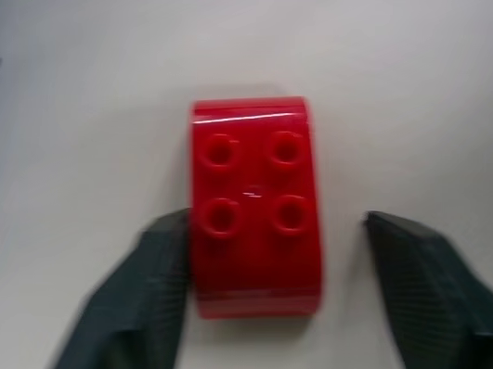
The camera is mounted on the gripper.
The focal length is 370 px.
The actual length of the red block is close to 54 mm.
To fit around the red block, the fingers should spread 29 mm.
